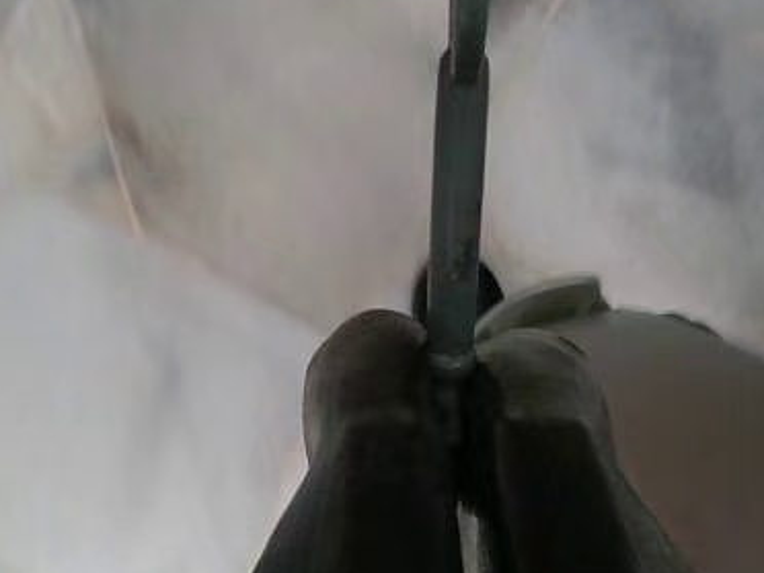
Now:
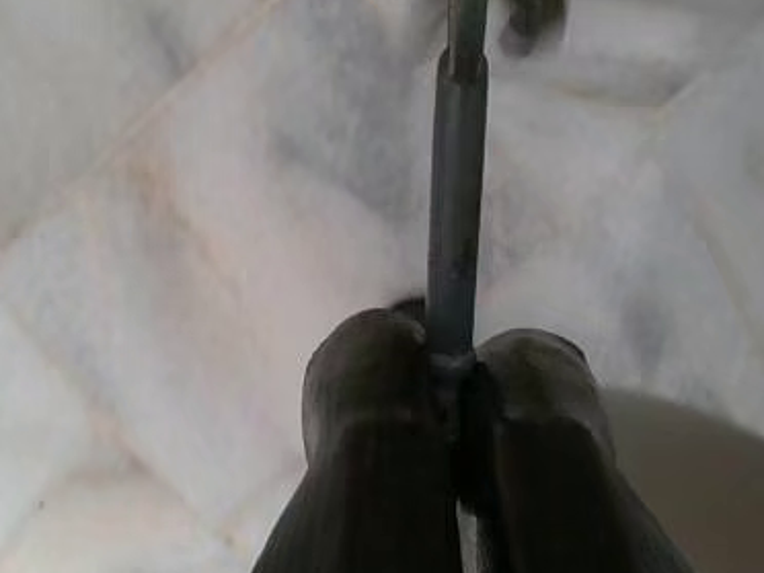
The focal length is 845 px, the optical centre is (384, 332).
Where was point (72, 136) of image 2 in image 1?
[383, 205]
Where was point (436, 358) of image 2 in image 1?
on the gripper
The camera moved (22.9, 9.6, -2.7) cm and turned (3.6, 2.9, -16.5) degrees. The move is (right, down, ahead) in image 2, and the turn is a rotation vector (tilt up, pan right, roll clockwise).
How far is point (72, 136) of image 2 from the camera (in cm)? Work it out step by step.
In image 1: (383, 205)
Lens distortion: small
Without the rotation = (383, 205) rotated by (-3.6, -2.9, 16.5) degrees = (369, 257)
Disparity in x = 369 - 72 = 297 px
Pixels from centre = 369 - 384 = -15 px
Depth = (focal length × move right - pixels from centre × move ahead) / disparity = (845 × 22.9 - (-15) × (-2.7)) / 297 = (19350.5 - 40.5) / 297 = 19310 / 297 = 65.0 cm
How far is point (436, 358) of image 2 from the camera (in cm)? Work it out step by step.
In image 1: it moves with the camera, so can't triangulate
Depth ≈ 9.1 cm
